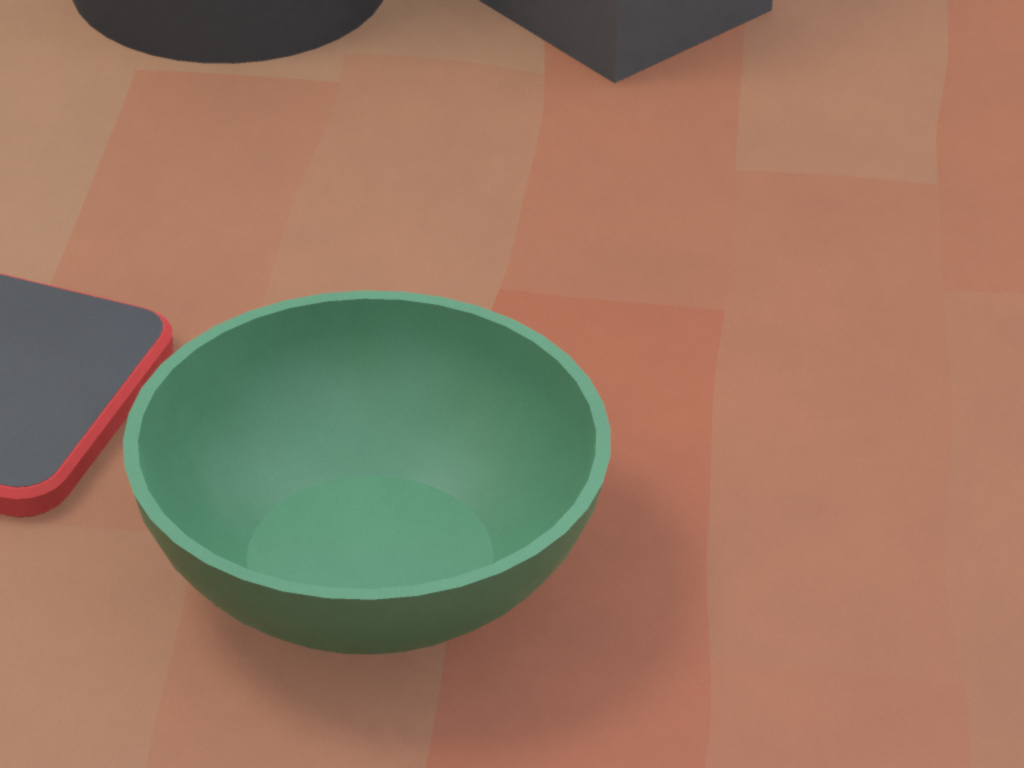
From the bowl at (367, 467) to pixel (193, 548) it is 7.6 cm.
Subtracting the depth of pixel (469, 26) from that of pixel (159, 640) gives -19.1 cm.
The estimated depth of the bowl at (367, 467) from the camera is 62.1 cm.
